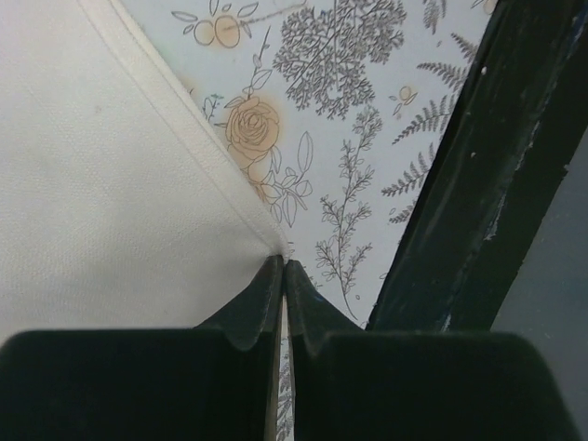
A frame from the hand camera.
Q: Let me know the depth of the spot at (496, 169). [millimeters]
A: It's roughly 251 mm from the lens.
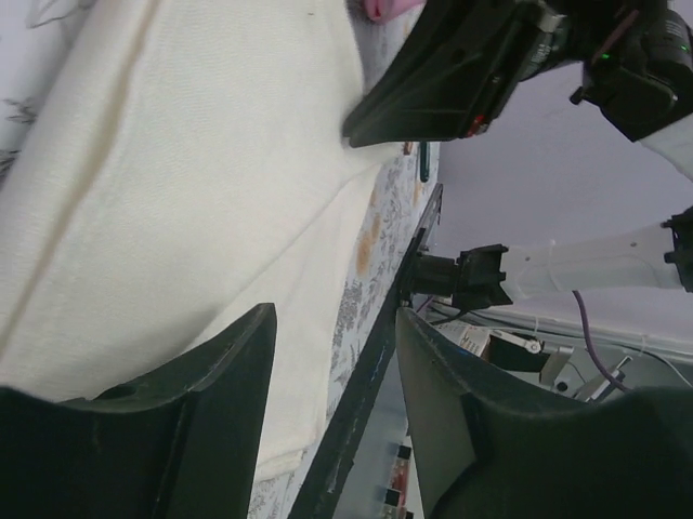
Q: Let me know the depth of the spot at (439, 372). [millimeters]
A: It's roughly 87 mm from the lens.
